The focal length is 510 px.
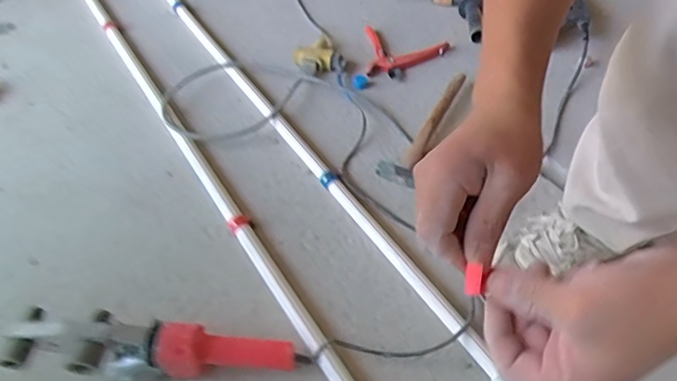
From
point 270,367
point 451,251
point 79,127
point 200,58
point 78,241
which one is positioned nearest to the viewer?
point 451,251

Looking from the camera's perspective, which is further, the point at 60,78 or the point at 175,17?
the point at 175,17

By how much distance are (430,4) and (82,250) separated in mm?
915

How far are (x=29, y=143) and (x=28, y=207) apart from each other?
0.16 m

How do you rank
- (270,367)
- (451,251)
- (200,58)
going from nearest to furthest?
(451,251), (270,367), (200,58)

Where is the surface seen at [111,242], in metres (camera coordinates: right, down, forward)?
(-0.364, 0.083, 0.856)

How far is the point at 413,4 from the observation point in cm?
123.1

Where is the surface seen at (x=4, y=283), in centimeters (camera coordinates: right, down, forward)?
(-50.3, 13.9, 81.4)

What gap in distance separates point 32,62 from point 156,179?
48.9 cm

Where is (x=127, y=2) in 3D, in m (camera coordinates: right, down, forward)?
(-0.521, -0.465, 1.284)

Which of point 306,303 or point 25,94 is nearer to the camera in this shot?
point 306,303

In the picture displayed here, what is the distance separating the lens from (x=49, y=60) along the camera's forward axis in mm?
1155

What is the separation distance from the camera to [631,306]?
0.900 ft

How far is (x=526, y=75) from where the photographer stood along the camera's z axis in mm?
355

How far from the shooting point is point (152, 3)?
4.243ft

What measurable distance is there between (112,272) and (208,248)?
14.2 cm

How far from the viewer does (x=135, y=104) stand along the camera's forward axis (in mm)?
1013

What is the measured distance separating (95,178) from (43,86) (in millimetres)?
319

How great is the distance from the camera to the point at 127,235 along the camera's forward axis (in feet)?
2.83

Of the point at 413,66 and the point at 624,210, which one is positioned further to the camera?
the point at 413,66

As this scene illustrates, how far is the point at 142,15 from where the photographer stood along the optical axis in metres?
1.26

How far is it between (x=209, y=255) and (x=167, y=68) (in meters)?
0.51

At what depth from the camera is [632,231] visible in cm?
59.6
